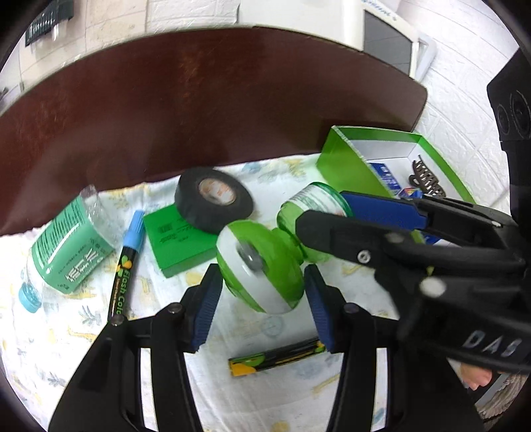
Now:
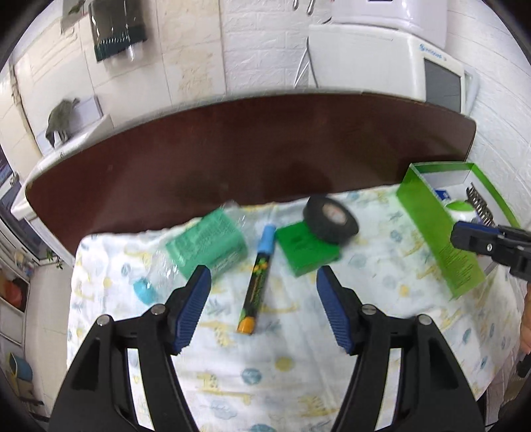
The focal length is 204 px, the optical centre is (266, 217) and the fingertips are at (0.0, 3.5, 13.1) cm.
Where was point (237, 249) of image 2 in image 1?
[92, 245]
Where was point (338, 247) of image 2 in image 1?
[217, 235]
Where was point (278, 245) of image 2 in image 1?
[147, 237]
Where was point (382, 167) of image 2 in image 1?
[297, 132]
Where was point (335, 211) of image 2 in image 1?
[222, 188]
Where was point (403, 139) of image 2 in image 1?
[323, 96]
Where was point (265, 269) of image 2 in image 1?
[130, 268]
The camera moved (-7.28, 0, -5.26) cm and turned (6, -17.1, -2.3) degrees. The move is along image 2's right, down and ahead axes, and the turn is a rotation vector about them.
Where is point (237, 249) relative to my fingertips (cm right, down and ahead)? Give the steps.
In image 1: (92, 245)
Lens distortion: too large to triangulate
Estimated depth ≈ 20.5 cm
Right of the camera = (x - centre x) · depth / focal length = (237 - 266) · 20.5 / 204 = -2.9 cm
Down from the camera = (y - centre y) · depth / focal length = (249 - 217) · 20.5 / 204 = 3.2 cm
Offset = (right, down, depth) - fingertips = (-2.9, 3.2, 20.5) - (0.0, 3.5, 13.1) = (-2.9, -0.3, 7.4) cm
Between the fingers? no
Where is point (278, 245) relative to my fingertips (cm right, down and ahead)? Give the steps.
In image 1: (147, 237)
Lens distortion: too large to triangulate
Estimated depth ≈ 24.8 cm
Right of the camera = (x - centre x) · depth / focal length = (278 - 266) · 24.8 / 204 = 1.5 cm
Down from the camera = (y - centre y) · depth / focal length = (245 - 217) · 24.8 / 204 = 3.4 cm
Offset = (right, down, depth) - fingertips = (1.5, 3.4, 24.8) - (0.0, 3.5, 13.1) = (1.5, -0.1, 11.7) cm
Between the fingers? no
